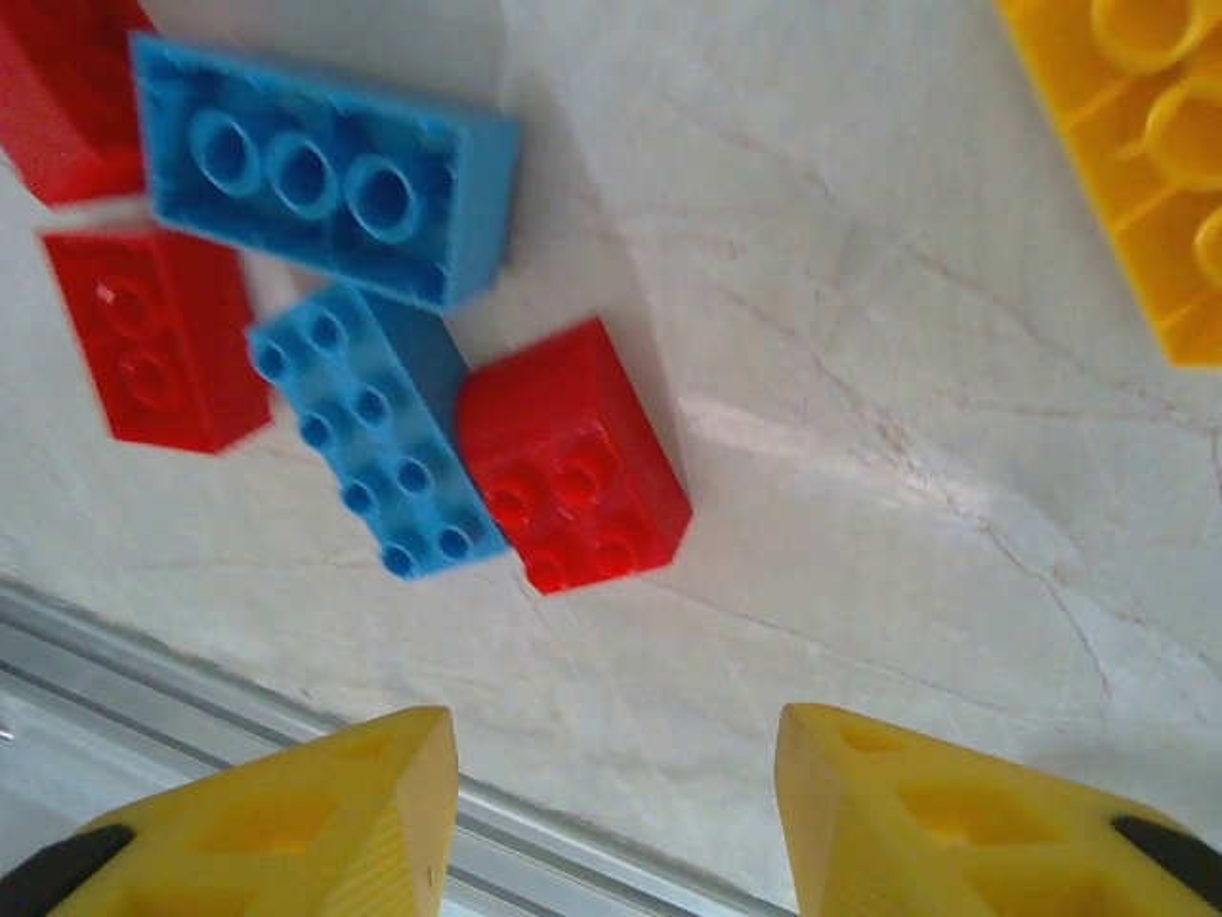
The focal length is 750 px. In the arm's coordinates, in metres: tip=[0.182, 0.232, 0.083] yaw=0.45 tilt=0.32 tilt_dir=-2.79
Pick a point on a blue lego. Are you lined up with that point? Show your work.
Blue lego: pixel (373, 430)
Going straight down, the gripper lands at: (720, 492)
Error right in the image: about -0.065 m
Error up in the image: about 0.016 m
Image right, in the arm's axes = (cos(yaw), sin(yaw)) = (cos(0.45), sin(0.45)) = (0.900, 0.435)
Image up, in the arm's axes = (-sin(yaw), cos(yaw)) = (-0.435, 0.900)
Move = error right * image right + error up * image up = -0.065 * (0.900, 0.435) + 0.016 * (-0.435, 0.900) = (-0.065, -0.014) m
New position = tip + move = (0.182, 0.232) + (-0.065, -0.014) = (0.117, 0.218) m
Distance to move = sqrt((-0.065)^2 + (-0.014)^2) = 0.066 m
Lined up (within 0.02 m)? 0.066 >= 0.02, so no
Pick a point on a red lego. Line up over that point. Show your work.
Red lego: pixel (575, 457)
Going straight down, the gripper lands at: (720, 492)
Error right in the image: about -0.023 m
Error up in the image: about 0.014 m
Image right, in the arm's axes = (cos(yaw), sin(yaw)) = (cos(0.45), sin(0.45)) = (0.900, 0.435)
Image up, in the arm's axes = (-sin(yaw), cos(yaw)) = (-0.435, 0.900)
Move = error right * image right + error up * image up = -0.023 * (0.900, 0.435) + 0.014 * (-0.435, 0.900) = (-0.027, 0.003) m
New position = tip + move = (0.182, 0.232) + (-0.027, 0.003) = (0.155, 0.235) m
Distance to move = sqrt((-0.027)^2 + 0.003^2) = 0.027 m
Already lined up (within 0.02 m)? 0.027 >= 0.02, so no
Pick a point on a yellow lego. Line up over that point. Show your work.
Yellow lego: pixel (1146, 172)
Going straight down, the gripper lands at: (720, 492)
Error right in the image: about 0.057 m
Error up in the image: about 0.063 m
Image right, in the arm's axes = (cos(yaw), sin(yaw)) = (cos(0.45), sin(0.45)) = (0.900, 0.435)
Image up, in the arm's axes = (-sin(yaw), cos(yaw)) = (-0.435, 0.900)
Move = error right * image right + error up * image up = 0.057 * (0.900, 0.435) + 0.063 * (-0.435, 0.900) = (0.024, 0.081) m
New position = tip + move = (0.182, 0.232) + (0.024, 0.081) = (0.206, 0.313) m
Distance to move = sqrt(0.024^2 + 0.081^2) = 0.084 m
Already lined up (within 0.02 m)? 0.084 >= 0.02, so no
